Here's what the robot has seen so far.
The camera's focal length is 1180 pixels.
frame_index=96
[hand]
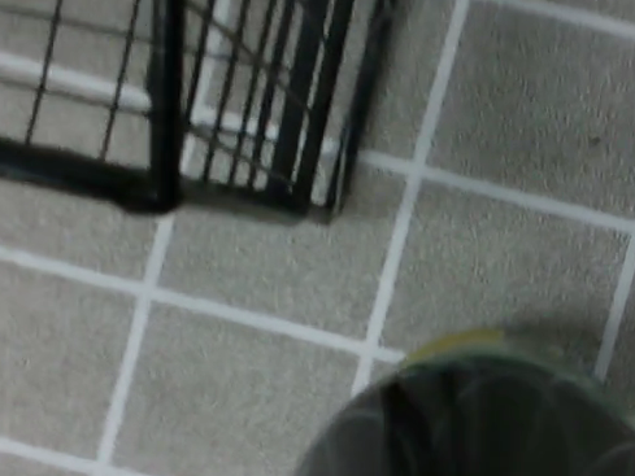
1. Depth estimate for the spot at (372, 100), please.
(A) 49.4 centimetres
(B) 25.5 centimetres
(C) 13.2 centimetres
B
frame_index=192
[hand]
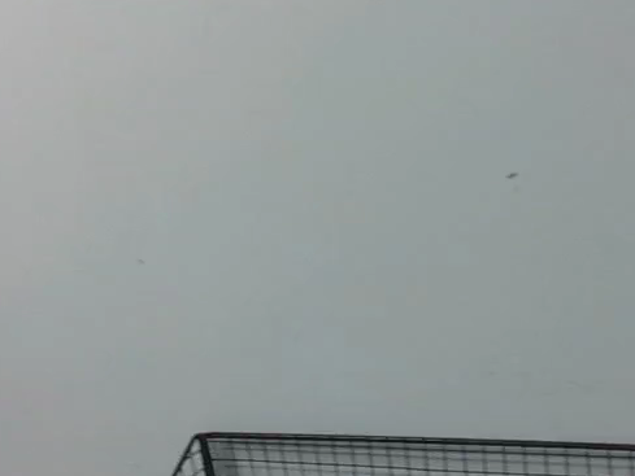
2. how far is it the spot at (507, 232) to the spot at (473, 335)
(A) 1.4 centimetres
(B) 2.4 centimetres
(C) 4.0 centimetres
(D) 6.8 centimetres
D
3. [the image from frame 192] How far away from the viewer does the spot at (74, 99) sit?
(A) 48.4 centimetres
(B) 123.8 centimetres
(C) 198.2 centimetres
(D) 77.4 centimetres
D
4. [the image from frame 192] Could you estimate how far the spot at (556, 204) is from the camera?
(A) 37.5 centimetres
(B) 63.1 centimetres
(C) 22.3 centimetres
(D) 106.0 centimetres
B
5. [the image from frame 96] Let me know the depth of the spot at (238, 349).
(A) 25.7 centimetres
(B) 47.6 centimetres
A
